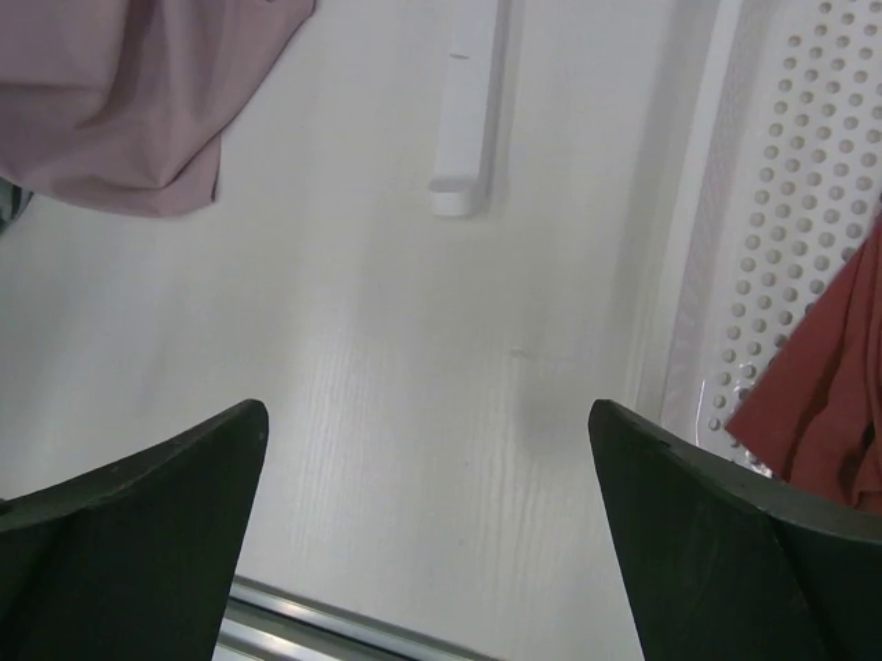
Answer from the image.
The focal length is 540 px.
- distance from fingertips to the rust-red cloth at <809, 419>: 20.8 centimeters
